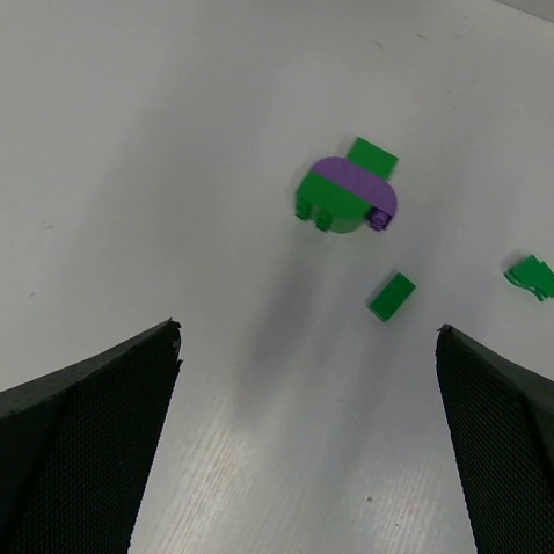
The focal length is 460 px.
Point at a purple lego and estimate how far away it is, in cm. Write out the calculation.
Pixel: (352, 177)
Edge pixels: (330, 158), (392, 217)
Size in pixels = sqrt((392 - 330)^2 + (217 - 158)^2) = 86 px
Physical size: about 5.6 cm
Distance = focal length * physical size / size in pixels = 460 * 5.6 / 86 = 30.0 cm
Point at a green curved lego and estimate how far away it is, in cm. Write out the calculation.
Pixel: (337, 211)
Edge pixels: (298, 190), (360, 224)
Size in pixels = sqrt((360 - 298)^2 + (224 - 190)^2) = 71 px
Physical size: about 4.6 cm
Distance = focal length * physical size / size in pixels = 460 * 4.6 / 71 = 29.8 cm
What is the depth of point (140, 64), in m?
0.339
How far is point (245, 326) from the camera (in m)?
0.302
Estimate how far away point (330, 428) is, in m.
0.292
